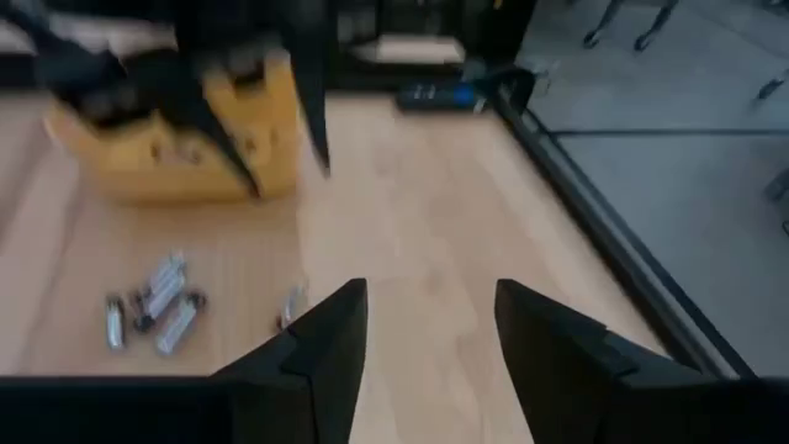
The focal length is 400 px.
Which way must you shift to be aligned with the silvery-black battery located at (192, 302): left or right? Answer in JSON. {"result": "left"}
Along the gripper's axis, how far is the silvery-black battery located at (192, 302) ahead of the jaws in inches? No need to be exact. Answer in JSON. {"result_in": 7}
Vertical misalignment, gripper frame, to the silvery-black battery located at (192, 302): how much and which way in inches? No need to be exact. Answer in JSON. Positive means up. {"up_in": -4}
